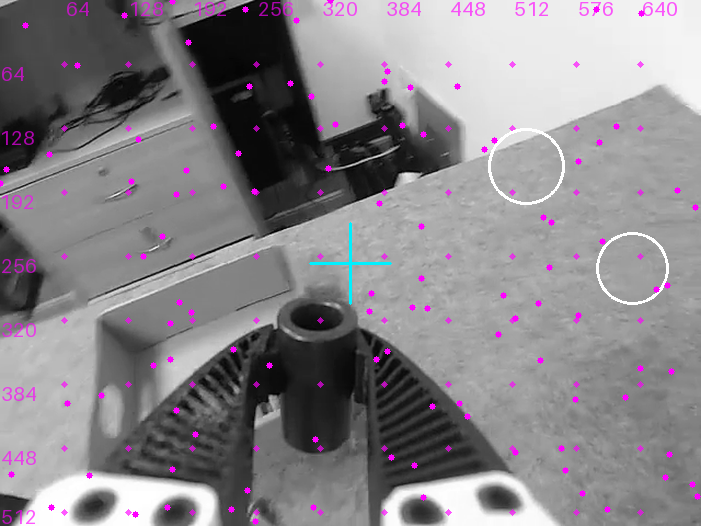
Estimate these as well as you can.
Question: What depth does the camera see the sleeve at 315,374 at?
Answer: about 120 mm

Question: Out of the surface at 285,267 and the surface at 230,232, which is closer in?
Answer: the surface at 285,267

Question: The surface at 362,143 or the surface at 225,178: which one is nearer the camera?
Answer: the surface at 225,178

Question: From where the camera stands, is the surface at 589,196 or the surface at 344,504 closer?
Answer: the surface at 344,504

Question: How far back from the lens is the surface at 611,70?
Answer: about 616 mm

